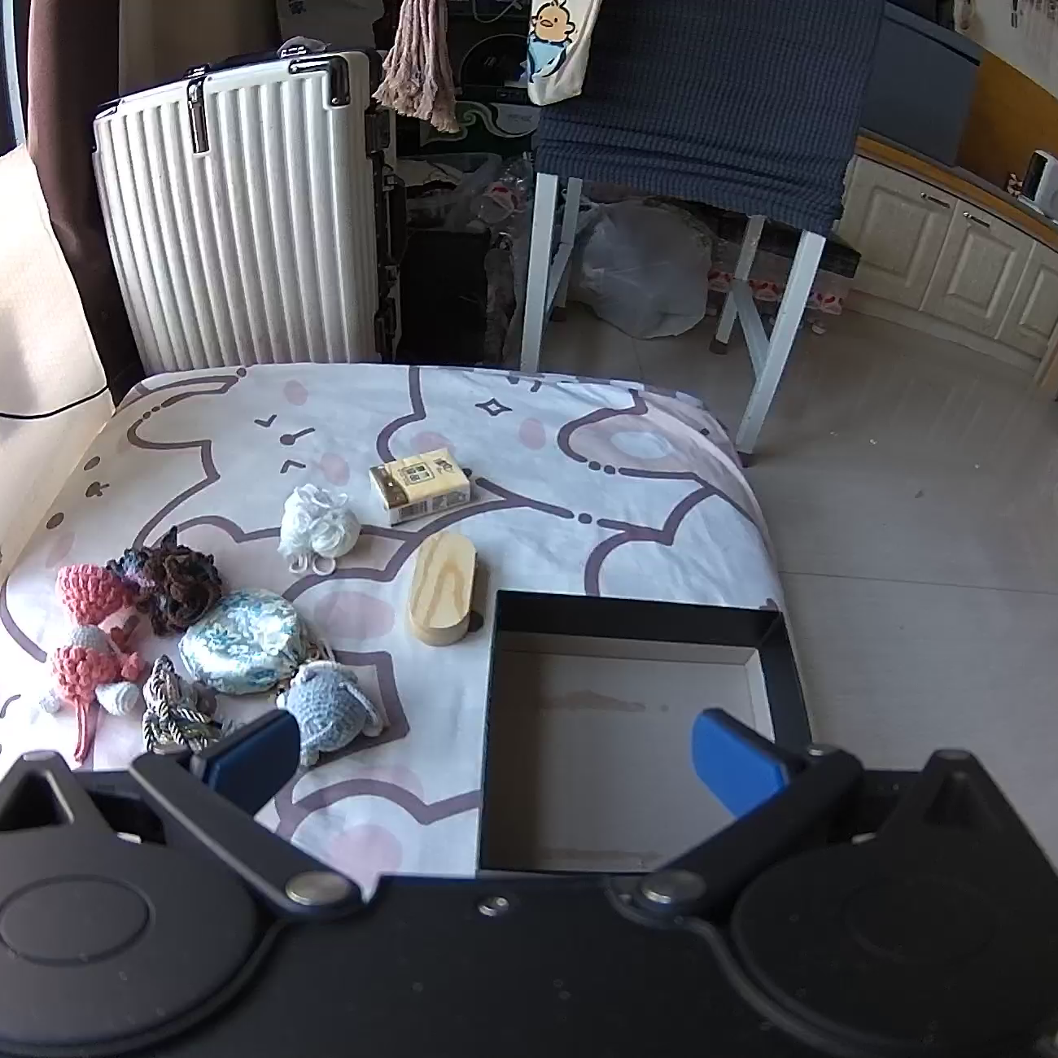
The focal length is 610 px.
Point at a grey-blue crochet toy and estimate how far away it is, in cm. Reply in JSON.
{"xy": [327, 703], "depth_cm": 34.9}
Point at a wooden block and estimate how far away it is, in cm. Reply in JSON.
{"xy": [445, 560], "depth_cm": 46.1}
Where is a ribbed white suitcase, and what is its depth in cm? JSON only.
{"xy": [251, 192], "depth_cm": 54.2}
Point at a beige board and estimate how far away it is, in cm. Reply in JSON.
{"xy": [590, 780], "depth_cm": 37.4}
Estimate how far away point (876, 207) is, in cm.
115.1
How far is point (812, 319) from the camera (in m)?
1.23
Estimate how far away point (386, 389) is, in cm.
63.7
